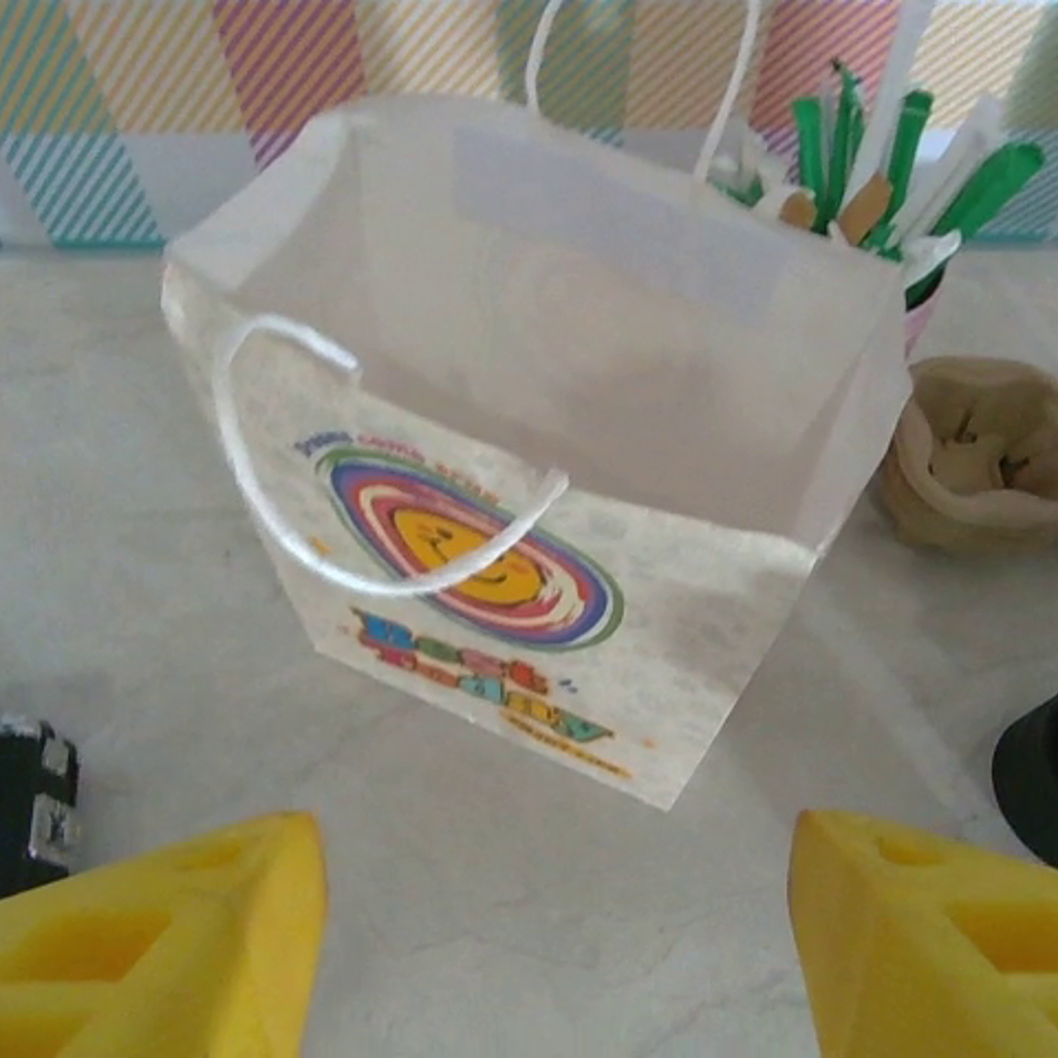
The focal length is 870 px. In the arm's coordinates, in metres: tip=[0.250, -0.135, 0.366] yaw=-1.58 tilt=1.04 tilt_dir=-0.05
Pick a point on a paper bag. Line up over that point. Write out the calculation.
Paper bag: at (521, 422)
Going straight down, the gripper lands at: (508, 1044)
Error right in the image ≈ 0.001 m
Error up in the image ≈ 0.261 m
Image right, in the arm's axes = (cos(yaw), sin(yaw)) = (cos(-1.58), sin(-1.58)) = (-0.009, -1.000)
Image up, in the arm's axes = (-sin(yaw), cos(yaw)) = (1.000, -0.009)
Move = error right × image right + error up × image up = 0.001 × (-0.009, -1.000) + 0.261 × (1.000, -0.009) = (0.261, -0.003) m
Goal = tip + move = (0.250, -0.135) + (0.261, -0.003) = (0.511, -0.138) m
Length of the move = √(0.261² + (-0.003)²) = 0.261 m
Already lined up (within 0.02 m)? 0.261 ≥ 0.02, so no
